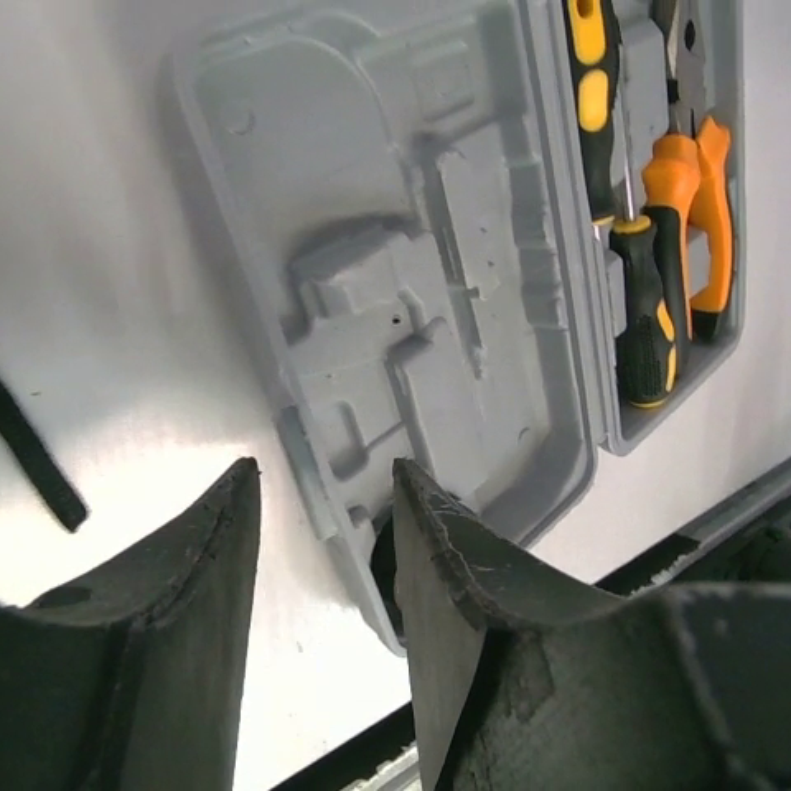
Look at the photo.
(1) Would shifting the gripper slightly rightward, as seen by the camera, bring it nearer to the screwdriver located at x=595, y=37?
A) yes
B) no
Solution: A) yes
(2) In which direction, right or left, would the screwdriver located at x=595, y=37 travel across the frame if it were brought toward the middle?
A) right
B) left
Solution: B) left
